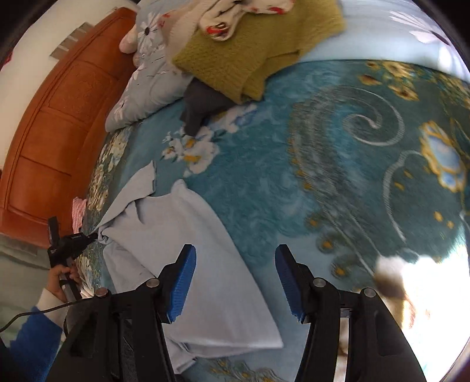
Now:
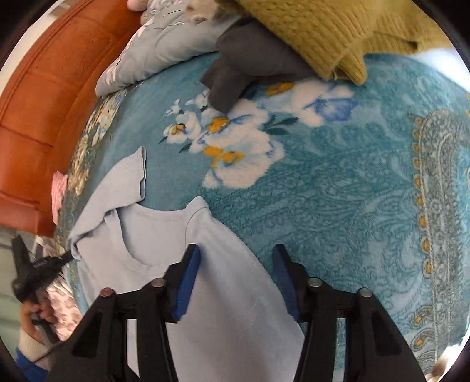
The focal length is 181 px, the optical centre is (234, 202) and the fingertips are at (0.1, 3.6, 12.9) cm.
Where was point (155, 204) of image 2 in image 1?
[159, 194]
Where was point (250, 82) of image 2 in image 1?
[204, 115]
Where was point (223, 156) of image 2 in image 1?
[193, 159]
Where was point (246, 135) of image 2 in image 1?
[203, 145]
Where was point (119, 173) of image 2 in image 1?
[138, 178]
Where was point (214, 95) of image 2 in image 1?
[186, 127]
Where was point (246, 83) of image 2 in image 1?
[202, 116]
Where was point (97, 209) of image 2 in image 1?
[120, 203]
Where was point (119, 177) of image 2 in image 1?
[137, 180]
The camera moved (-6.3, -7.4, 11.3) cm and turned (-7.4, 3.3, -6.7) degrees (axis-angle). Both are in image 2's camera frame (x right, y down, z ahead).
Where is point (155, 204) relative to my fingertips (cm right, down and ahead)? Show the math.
Match in image 1: (159, 194)
Lens distortion: small
Corrected for the turn = (159, 194) rotated by (7.4, -3.3, 6.7) degrees = (148, 160)
Parallax in y = 160 − 204 = -44 px
Pixels from centre = 160 − 202 = -42 px
Depth = (focal length × move down − pixels from centre × move ahead) ÷ parallax = (181 × (-7.4) − (-42) × 11.3) ÷ (-44) = (-1339.4 − (-474.6)) ÷ (-44) = -864.8 ÷ (-44) = 19.7 cm
Right of the camera ≈ -9.2 cm
Down from the camera ≈ 0.3 cm
From the fingertips = (right, down, depth) − fingertips = (-9.2, 0.3, 19.7) − (0.1, 3.6, 12.9) = (-9.3, -3.3, 6.8) cm
Is that point where the fingertips would close? no
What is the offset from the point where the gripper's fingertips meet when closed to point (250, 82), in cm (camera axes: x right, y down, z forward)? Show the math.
Match in image 1: (204, 115)
Lens distortion: too large to triangulate
Depth by eye ≈ 14.5 cm
Right of the camera ≈ 1.5 cm
Down from the camera ≈ -11.5 cm
From the fingertips = (right, down, depth) − fingertips = (1.5, -11.5, 14.5) − (0.1, 3.6, 12.9) = (1.4, -15.1, 1.6) cm
Is that point where the fingertips would close? no
